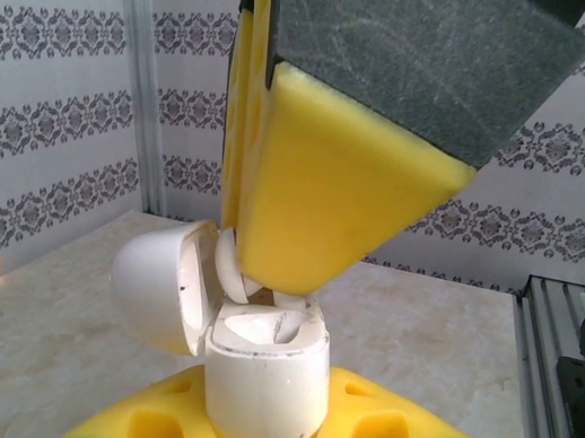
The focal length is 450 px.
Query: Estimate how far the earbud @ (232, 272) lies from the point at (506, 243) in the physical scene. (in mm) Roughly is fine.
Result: 730 millimetres
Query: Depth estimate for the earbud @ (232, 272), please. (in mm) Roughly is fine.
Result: 81 millimetres
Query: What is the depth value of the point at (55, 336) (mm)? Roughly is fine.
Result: 519 millimetres
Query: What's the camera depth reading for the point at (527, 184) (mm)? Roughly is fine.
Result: 681 millimetres
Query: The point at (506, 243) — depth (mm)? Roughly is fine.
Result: 722 millimetres
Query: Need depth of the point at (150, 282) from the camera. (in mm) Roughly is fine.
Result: 69 millimetres
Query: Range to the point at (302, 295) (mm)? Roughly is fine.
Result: 84 millimetres
